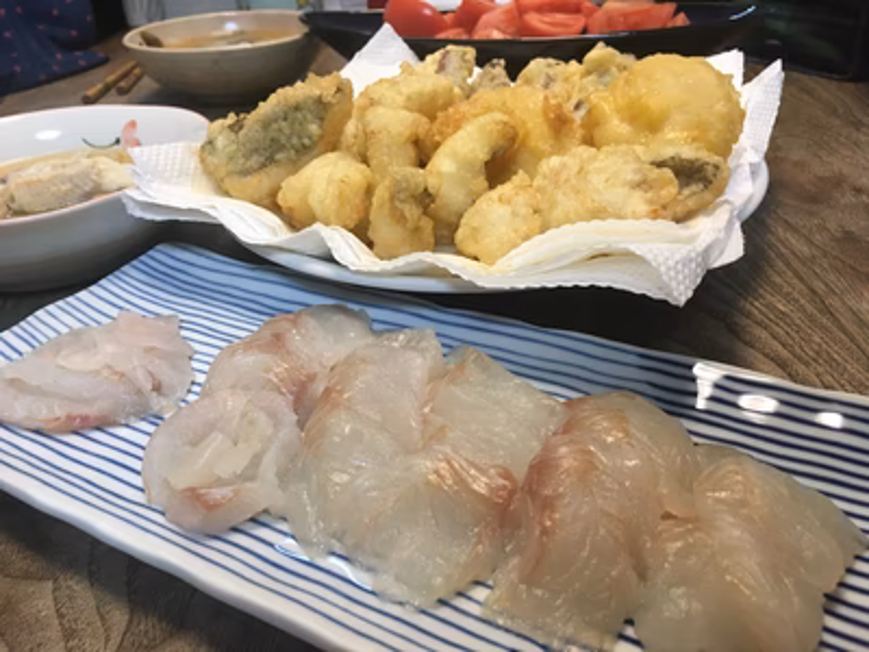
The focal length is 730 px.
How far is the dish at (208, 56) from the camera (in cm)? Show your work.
Opposite edges: (138, 65), (317, 46)
Real span: about 13.2 cm
Span in the image = sqrt((317 - 138)^2 + (65 - 46)^2) = 180 px
Depth = focal length * real span / span in the image = 730 * 13.2 / 180 = 53.5 cm
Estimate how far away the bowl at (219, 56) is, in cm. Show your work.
Opposite edges: (131, 55), (318, 45)
Real span: about 13.7 cm
Span in the image = sqrt((318 - 131)^2 + (55 - 45)^2) = 187 px
Depth = focal length * real span / span in the image = 730 * 13.7 / 187 = 53.5 cm
